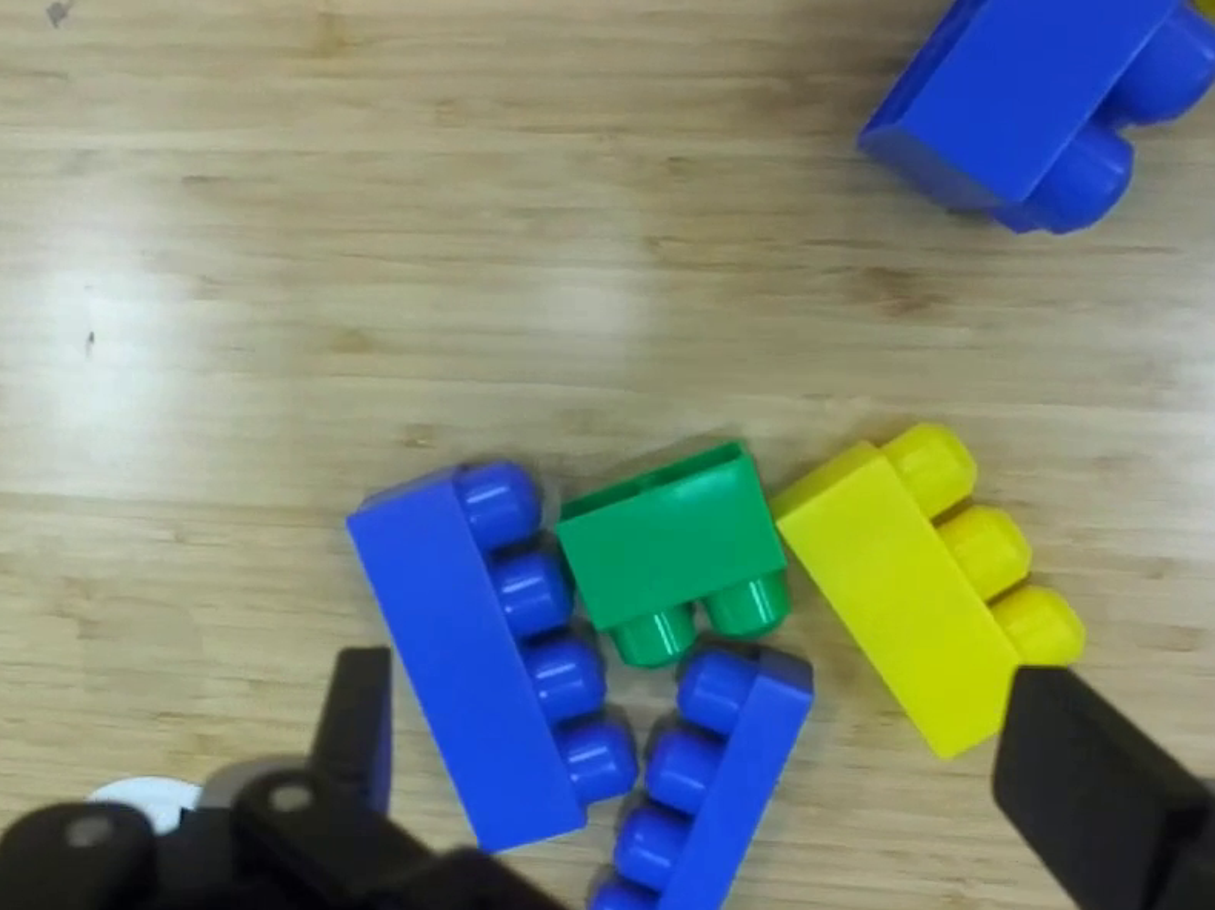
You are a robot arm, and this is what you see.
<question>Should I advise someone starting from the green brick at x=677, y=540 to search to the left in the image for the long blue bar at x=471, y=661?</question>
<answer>yes</answer>
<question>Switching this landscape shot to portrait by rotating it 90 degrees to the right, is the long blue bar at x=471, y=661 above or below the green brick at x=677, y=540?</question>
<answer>above</answer>
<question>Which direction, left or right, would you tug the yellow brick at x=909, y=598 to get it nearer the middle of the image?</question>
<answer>left</answer>
